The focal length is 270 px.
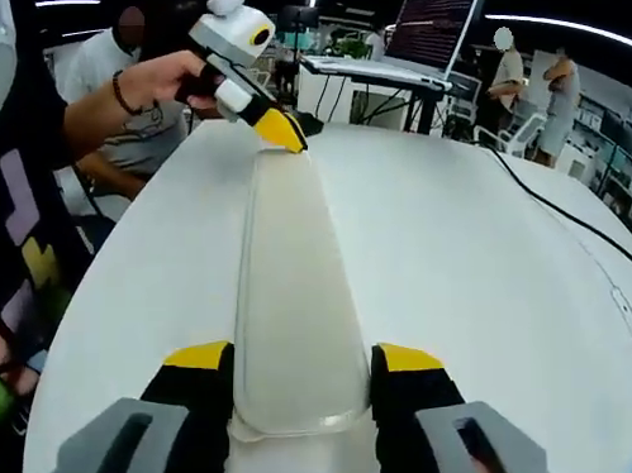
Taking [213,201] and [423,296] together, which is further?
[213,201]

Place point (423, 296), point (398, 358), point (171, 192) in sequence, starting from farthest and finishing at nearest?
point (171, 192)
point (423, 296)
point (398, 358)

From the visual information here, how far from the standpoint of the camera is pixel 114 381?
9.4 cm

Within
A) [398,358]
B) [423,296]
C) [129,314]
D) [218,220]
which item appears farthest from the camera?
[218,220]

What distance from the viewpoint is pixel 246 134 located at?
0.373 metres

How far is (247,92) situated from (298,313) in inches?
7.60

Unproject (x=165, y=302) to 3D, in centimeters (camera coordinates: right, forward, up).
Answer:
(-9.1, 14.0, -4.1)

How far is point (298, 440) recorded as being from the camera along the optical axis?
0.302 feet

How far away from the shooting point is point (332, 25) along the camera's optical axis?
4.052m

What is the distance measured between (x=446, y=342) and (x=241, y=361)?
11.8 centimetres

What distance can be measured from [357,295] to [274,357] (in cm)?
7.6

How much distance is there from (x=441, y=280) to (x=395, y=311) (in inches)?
2.01

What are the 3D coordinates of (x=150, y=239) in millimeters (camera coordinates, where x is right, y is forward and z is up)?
(-129, 179, -4)

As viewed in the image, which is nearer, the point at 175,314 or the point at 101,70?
the point at 175,314

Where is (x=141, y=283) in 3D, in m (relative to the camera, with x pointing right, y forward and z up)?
(-0.115, 0.147, -0.033)

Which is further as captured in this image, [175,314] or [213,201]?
[213,201]

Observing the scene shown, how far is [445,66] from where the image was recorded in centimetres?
36.3

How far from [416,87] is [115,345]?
1.771 ft

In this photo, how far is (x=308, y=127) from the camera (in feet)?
1.242

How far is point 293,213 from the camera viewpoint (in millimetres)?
171

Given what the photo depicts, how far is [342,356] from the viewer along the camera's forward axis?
10.7cm

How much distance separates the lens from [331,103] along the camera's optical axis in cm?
151.2

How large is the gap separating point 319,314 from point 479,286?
13.8 cm
